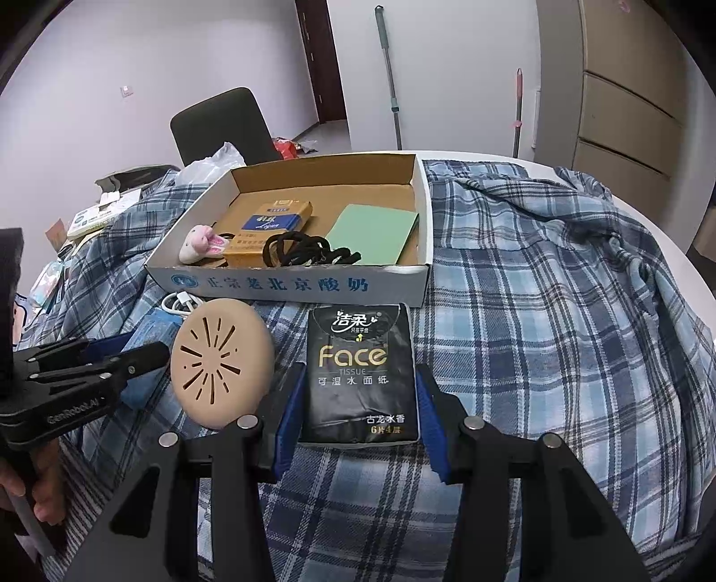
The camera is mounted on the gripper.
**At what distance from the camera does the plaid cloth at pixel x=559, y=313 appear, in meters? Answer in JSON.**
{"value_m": 0.155}

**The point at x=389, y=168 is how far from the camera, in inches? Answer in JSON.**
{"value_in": 11.2}

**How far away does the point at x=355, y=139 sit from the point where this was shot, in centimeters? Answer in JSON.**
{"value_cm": 124.8}

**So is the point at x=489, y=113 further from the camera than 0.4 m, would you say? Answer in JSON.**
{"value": true}

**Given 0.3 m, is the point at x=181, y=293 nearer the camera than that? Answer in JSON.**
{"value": true}

